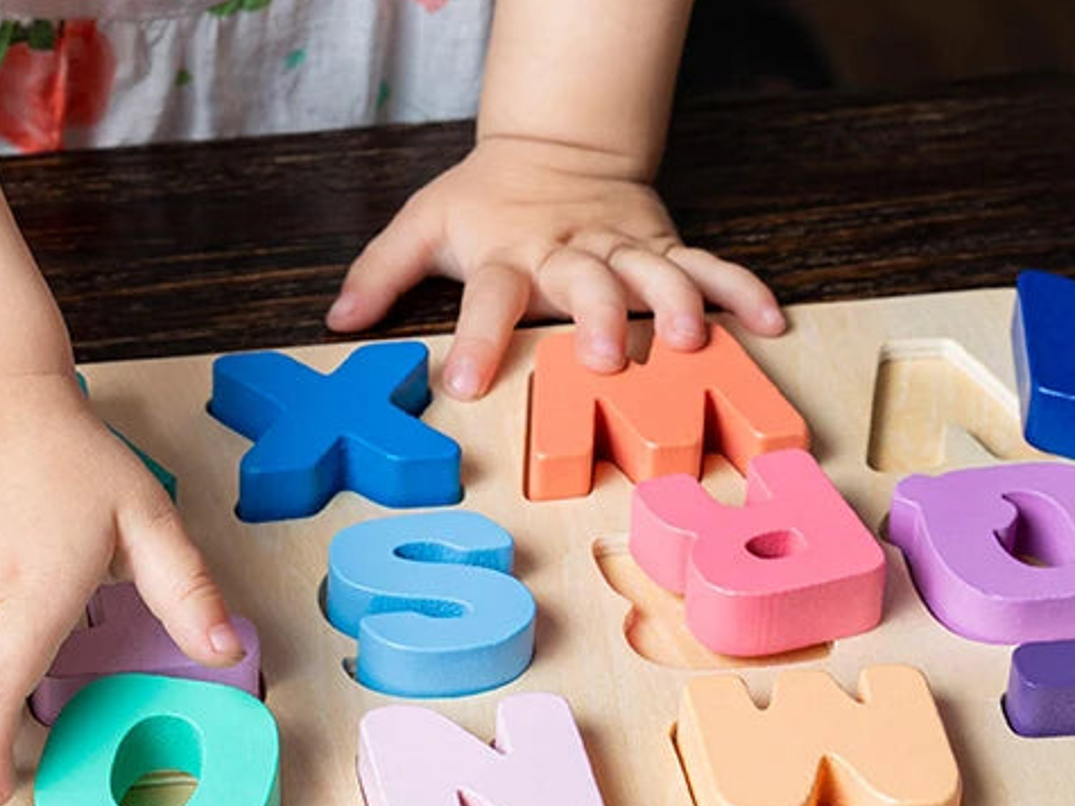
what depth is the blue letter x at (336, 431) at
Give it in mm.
787 millimetres
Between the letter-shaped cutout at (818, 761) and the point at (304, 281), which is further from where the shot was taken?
The point at (304, 281)
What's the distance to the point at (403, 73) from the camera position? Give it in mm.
989 millimetres
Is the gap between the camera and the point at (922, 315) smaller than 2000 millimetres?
Yep
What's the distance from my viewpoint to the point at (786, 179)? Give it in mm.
882 millimetres
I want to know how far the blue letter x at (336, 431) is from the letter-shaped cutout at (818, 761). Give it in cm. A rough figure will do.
12 centimetres
